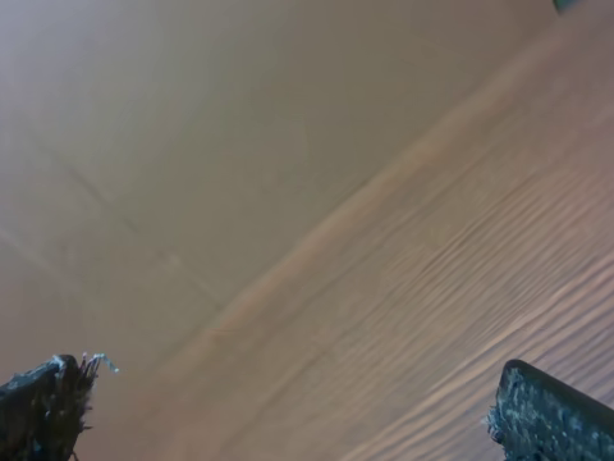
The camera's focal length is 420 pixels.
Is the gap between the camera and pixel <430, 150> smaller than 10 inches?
No.
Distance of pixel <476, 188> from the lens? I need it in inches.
16.9 inches.
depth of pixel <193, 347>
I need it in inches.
24.8 inches.
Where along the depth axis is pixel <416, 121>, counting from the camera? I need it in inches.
24.2 inches.
